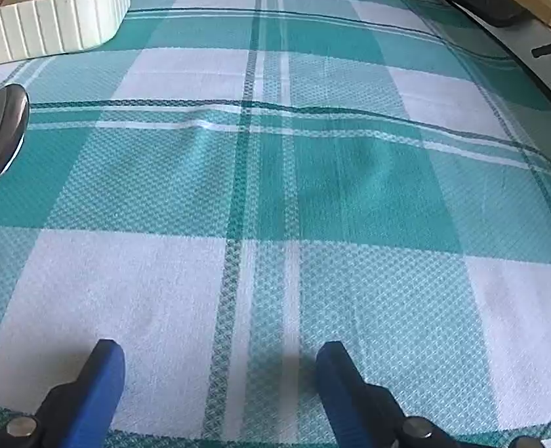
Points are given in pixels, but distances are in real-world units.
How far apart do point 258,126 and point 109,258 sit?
10.5cm

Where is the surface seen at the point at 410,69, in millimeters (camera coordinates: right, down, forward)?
(106, -118, 282)

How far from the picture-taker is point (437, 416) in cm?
11.5

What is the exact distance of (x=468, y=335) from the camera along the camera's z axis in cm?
13.6

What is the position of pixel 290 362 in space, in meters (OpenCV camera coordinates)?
(0.006, 0.044, 0.124)

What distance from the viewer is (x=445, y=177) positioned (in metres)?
0.196

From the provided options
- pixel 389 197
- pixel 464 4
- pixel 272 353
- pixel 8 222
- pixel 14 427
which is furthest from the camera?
pixel 464 4

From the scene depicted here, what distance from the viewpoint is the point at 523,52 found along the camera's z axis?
1.042 feet

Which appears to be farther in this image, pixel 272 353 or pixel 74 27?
pixel 74 27

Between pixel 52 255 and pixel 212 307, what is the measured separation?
0.067 metres

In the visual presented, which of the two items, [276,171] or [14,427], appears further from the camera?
[276,171]

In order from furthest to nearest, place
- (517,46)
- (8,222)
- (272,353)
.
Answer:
(517,46) → (8,222) → (272,353)

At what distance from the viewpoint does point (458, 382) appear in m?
0.124

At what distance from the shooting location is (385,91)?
0.250m

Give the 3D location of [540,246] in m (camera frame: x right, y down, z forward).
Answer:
(0.136, 0.010, 0.172)

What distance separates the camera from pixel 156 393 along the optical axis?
0.110 m

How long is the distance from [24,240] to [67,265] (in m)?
0.026

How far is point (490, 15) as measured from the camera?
0.351 m

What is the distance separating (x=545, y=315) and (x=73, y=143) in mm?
238

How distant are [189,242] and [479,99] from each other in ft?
0.805

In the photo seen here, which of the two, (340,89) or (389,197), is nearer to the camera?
(389,197)

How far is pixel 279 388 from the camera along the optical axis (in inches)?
4.61
